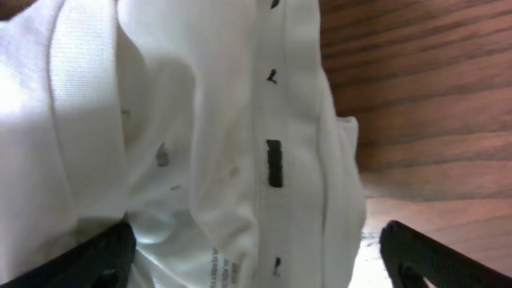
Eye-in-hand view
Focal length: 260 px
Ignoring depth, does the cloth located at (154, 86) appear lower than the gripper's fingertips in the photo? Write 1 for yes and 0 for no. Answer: 0
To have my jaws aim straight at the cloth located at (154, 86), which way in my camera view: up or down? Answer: up
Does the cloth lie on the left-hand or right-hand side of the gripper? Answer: left
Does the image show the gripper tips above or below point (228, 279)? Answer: above
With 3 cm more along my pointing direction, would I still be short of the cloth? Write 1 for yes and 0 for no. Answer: 0
